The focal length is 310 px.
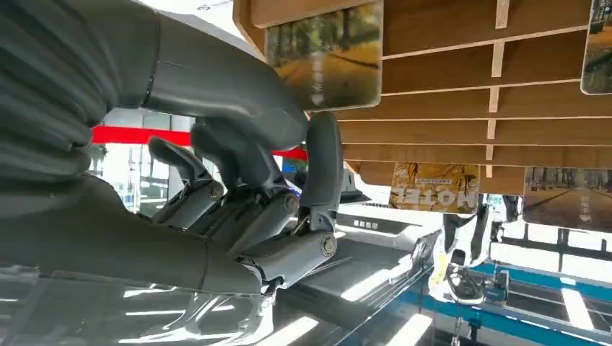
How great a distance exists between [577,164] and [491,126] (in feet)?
0.192

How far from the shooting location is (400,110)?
189 mm

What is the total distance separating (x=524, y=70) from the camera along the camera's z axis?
0.132 meters

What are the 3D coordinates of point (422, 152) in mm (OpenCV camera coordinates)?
(86, -17, 231)

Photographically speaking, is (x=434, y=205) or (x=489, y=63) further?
(x=434, y=205)

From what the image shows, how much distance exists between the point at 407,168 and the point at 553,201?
0.092 metres

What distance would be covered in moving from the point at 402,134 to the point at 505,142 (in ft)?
0.196

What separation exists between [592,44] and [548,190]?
0.356 feet

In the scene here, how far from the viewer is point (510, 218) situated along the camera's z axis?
3809 mm

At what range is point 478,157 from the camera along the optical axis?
0.208 metres

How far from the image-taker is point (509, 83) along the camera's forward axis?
13.5 centimetres

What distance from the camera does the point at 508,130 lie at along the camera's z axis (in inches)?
6.92

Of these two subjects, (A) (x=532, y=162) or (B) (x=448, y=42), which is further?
(A) (x=532, y=162)

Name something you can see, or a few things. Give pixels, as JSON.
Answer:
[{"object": "card", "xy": [327, 52]}]

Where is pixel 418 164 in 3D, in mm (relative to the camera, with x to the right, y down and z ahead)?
(85, -8, 236)

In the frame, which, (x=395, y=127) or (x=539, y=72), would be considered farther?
(x=395, y=127)

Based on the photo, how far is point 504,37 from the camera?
114mm

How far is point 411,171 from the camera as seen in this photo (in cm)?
23.8
